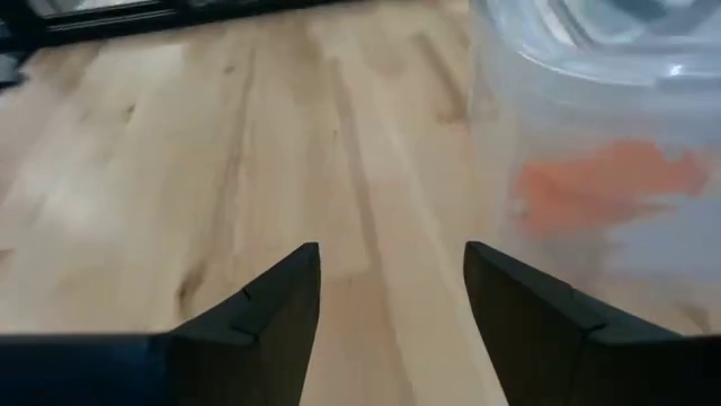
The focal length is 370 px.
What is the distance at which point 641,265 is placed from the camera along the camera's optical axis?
0.738ft

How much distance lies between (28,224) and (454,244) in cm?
35.5

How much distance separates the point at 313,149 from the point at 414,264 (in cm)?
14.7

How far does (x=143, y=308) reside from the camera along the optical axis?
247mm

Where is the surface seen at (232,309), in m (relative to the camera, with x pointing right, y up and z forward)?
(-0.023, -0.019, 0.065)

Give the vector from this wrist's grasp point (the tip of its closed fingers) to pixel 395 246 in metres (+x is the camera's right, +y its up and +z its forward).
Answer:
(0.015, -0.013, 0.147)

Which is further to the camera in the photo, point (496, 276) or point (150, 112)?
point (150, 112)

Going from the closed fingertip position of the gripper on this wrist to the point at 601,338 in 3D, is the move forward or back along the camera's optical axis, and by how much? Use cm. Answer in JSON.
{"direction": "back", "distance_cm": 5.2}

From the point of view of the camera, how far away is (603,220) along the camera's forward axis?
24.6 centimetres

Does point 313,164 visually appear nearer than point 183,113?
Yes

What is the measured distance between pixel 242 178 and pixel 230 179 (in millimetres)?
11

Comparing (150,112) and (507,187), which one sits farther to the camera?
(150,112)

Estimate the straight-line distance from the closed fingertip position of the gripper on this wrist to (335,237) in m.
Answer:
0.16

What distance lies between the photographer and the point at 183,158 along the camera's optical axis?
1.140 ft

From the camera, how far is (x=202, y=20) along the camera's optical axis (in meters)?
0.55

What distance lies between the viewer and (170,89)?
1.426 feet

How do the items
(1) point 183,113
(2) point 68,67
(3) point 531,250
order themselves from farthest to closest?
(2) point 68,67
(1) point 183,113
(3) point 531,250

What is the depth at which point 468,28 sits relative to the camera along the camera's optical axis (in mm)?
443

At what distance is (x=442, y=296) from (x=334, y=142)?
0.565 ft

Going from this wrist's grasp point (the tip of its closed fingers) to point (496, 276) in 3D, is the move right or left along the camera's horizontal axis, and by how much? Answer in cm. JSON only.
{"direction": "right", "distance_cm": 2.2}

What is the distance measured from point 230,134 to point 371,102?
144mm

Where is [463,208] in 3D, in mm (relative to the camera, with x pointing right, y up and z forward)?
(76, -5, 270)

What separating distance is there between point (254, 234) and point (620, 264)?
249 mm

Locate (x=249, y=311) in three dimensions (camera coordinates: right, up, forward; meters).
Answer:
(-0.020, -0.020, 0.065)

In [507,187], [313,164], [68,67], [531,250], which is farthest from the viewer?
[68,67]

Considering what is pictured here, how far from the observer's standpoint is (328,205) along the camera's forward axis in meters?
0.29

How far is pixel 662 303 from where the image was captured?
0.21 metres
